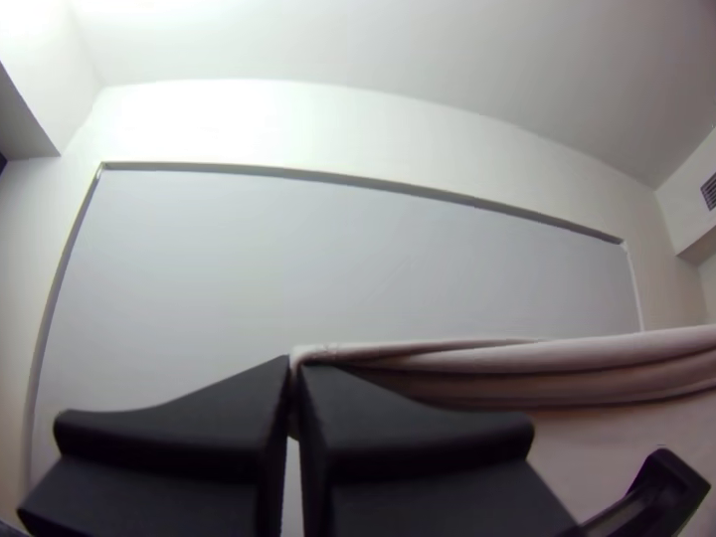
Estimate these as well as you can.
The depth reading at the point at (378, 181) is 74.3 cm.
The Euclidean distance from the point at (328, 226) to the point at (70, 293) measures 61.6 cm.
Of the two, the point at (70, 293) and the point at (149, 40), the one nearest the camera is the point at (70, 293).
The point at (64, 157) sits 70.8 cm from the camera.
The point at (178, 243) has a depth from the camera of 64.7 cm.
